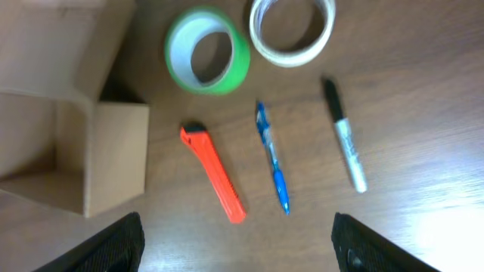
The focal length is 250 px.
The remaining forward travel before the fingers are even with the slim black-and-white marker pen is 18.5 centimeters.
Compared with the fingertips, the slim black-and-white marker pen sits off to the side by 11.4 centimeters right.
